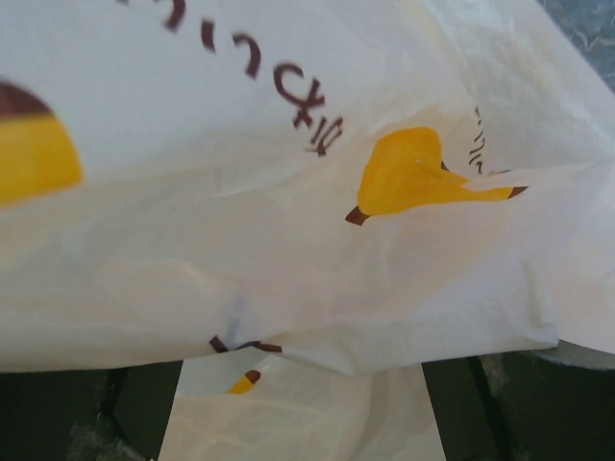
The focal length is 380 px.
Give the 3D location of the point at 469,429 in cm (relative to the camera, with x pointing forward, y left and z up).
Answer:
(9.5, -4.2, -5.1)

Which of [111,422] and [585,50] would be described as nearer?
[111,422]

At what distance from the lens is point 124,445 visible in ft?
0.30

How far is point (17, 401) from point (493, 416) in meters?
0.09

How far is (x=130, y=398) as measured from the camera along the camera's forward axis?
9.4 cm

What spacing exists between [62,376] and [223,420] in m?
0.20

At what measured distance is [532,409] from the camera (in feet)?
0.23

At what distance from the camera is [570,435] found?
0.06 meters

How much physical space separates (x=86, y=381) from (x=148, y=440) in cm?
4.1

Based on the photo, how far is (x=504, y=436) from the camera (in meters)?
0.08

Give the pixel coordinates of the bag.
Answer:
(288,192)

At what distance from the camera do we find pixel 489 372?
0.277 ft

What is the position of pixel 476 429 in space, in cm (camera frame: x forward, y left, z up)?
(9.1, -4.2, -4.9)

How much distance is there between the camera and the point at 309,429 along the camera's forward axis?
24.0cm

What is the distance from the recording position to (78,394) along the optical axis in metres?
0.07

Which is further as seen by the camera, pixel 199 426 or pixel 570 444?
pixel 199 426
